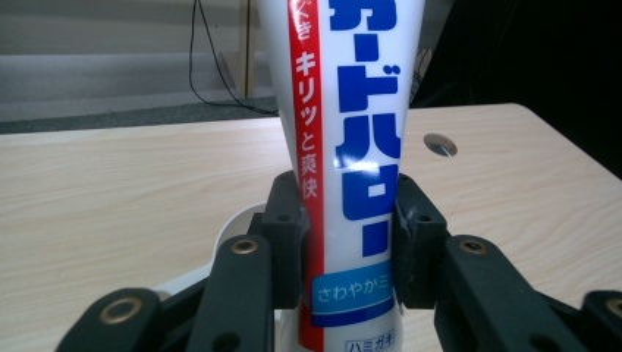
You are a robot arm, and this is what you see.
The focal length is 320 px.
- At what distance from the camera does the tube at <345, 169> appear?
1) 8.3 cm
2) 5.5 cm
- 1
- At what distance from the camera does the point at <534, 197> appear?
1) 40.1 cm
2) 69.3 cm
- 1
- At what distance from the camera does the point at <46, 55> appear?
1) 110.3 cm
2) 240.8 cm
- 1
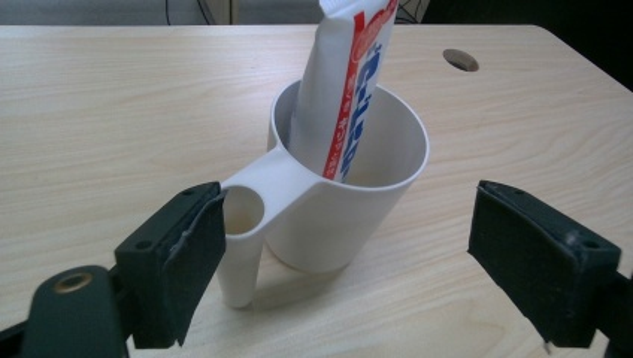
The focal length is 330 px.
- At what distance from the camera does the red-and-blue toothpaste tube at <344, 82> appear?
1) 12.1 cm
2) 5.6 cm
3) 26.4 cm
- 1
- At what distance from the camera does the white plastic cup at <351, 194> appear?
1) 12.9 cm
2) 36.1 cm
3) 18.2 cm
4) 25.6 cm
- 1
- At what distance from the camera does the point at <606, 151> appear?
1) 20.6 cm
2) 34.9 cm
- 2
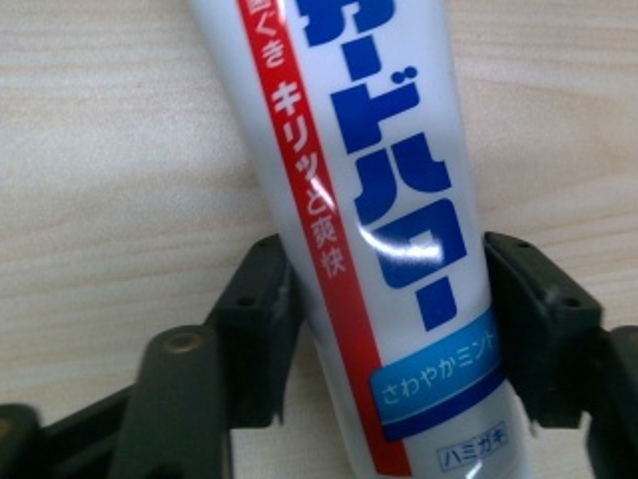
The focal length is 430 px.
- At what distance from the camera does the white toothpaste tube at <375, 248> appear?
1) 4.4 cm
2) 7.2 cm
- 2
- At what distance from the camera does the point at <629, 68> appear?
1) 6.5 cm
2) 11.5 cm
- 2
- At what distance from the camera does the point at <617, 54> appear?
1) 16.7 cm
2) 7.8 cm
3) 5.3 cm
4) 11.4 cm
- 4
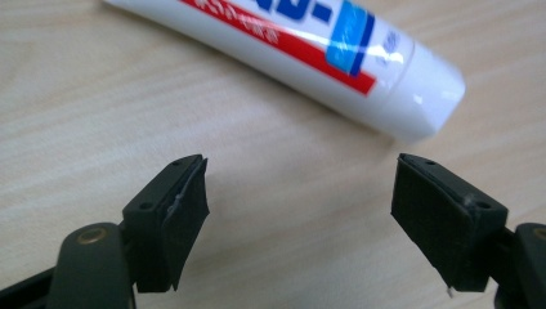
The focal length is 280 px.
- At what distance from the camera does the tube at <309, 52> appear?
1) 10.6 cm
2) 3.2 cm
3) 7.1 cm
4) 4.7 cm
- 1
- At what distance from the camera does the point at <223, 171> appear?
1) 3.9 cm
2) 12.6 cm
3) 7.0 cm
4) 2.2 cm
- 2
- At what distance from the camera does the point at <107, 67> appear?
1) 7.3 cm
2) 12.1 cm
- 2
